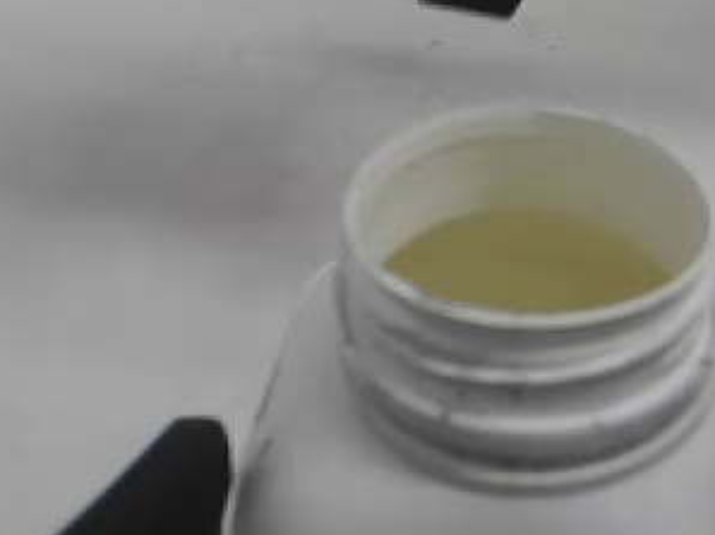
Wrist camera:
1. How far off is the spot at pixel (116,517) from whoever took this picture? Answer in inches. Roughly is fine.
4
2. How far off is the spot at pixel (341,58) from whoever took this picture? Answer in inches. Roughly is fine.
13
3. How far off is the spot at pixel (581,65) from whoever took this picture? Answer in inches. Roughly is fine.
13
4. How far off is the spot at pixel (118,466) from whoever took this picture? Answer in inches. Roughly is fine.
9
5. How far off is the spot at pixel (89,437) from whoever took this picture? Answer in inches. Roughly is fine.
9
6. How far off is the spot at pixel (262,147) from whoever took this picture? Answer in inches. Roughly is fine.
12
